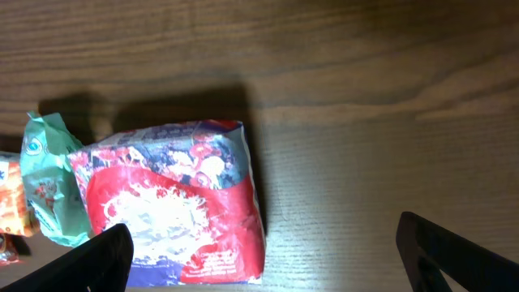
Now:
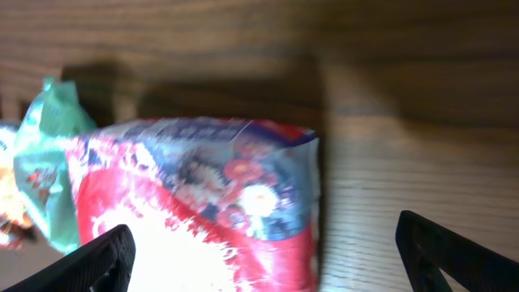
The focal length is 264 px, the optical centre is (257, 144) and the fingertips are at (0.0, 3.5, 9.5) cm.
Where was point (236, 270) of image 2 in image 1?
[206, 211]
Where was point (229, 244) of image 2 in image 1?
[200, 196]
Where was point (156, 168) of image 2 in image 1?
[144, 160]
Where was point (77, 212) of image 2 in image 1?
[86, 205]
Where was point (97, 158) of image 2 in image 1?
[100, 162]
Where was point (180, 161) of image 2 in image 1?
[161, 152]
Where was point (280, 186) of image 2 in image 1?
[224, 155]
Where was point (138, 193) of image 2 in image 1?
[134, 179]
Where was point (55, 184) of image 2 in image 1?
[57, 193]
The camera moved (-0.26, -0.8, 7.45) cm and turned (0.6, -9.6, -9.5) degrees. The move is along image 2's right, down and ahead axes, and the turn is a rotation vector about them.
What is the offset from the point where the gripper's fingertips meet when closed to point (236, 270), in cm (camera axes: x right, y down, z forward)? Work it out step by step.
In image 1: (206, 211)
Lens distortion: small
Corrected for the turn = (206, 211) rotated by (-0.6, 9.6, 9.5) degrees = (240, 207)
Parallax in y = 207 - 270 = -63 px
Pixels from centre = 207 - 144 = 63 px
Depth = (focal length × move down - pixels from centre × move ahead) / parallax = (264 × (-0.8) - 63 × 7.45) / (-63) = (-211.2 - 469.35) / (-63) = -680.55 / (-63) = 10.8 cm
Right of the camera = (x - centre x) × depth / focal length = (236 - 257) × 10.8 / 264 = -0.9 cm
Down from the camera = (y - centre y) × depth / focal length = (270 - 144) × 10.8 / 264 = 5.2 cm
Offset = (right, down, depth) - fingertips = (-0.9, 5.2, 10.8) - (0.0, 3.5, 9.5) = (-0.9, 1.7, 1.3) cm
Between the fingers? no
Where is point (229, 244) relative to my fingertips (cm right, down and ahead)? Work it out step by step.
In image 1: (200, 196)
Lens distortion: small
Corrected for the turn = (200, 196) rotated by (-0.6, 9.6, 9.5) degrees = (237, 191)
Parallax in y = 191 - 244 = -53 px
Pixels from centre = 191 - 144 = 47 px
Depth = (focal length × move down - pixels from centre × move ahead) / parallax = (264 × (-0.8) - 47 × 7.45) / (-53) = (-211.2 - 350.15) / (-53) = -561.35 / (-53) = 10.6 cm
Right of the camera = (x - centre x) × depth / focal length = (229 - 257) × 10.6 / 264 = -1.1 cm
Down from the camera = (y - centre y) × depth / focal length = (244 - 144) × 10.6 / 264 = 4.0 cm
Offset = (right, down, depth) - fingertips = (-1.1, 4.0, 10.6) - (0.0, 3.5, 9.5) = (-1.1, 0.5, 1.1) cm
Between the fingers? maybe
